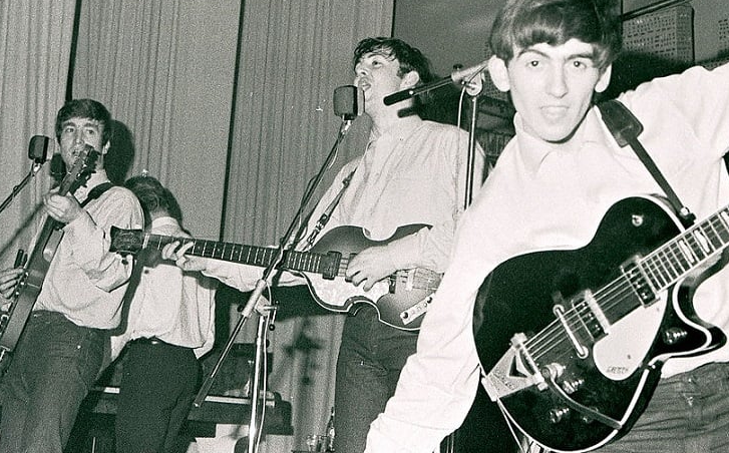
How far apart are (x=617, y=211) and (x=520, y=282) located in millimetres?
295

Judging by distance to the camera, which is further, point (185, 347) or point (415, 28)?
point (415, 28)

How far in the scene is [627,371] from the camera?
1.97 m

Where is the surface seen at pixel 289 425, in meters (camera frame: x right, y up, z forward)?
(-0.48, -1.28, 5.59)

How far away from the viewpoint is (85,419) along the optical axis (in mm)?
4794

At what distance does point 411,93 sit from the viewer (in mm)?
2933

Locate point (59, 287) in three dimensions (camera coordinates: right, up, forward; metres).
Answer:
(-1.40, -0.28, 3.99)

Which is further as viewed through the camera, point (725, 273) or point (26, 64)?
point (26, 64)

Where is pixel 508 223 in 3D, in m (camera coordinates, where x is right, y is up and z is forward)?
(0.36, 0.01, 2.15)

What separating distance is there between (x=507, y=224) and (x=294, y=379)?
474 centimetres

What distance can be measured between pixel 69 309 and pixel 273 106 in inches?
140

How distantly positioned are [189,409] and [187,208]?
2422mm

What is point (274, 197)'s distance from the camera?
705 cm

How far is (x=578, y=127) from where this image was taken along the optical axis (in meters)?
2.11

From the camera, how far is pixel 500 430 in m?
5.66

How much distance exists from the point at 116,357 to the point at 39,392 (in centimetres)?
104

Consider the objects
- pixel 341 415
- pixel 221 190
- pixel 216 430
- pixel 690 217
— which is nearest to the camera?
pixel 690 217

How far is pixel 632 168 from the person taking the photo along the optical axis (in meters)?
2.02

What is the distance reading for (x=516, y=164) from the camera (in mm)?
2195

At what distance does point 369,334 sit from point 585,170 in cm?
155

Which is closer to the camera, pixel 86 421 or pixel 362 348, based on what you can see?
pixel 362 348

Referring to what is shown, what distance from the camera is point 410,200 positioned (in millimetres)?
3685

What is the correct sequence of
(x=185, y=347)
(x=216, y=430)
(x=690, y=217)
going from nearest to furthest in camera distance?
(x=690, y=217), (x=185, y=347), (x=216, y=430)
